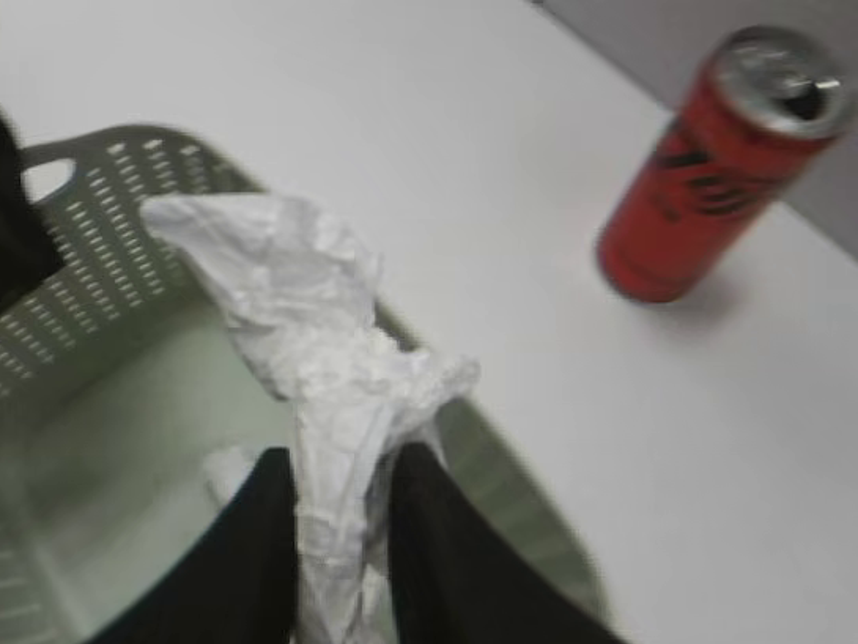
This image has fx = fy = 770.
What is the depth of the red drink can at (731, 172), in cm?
32.2
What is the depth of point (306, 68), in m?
0.46
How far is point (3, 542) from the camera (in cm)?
34.2
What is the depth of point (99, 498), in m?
0.36
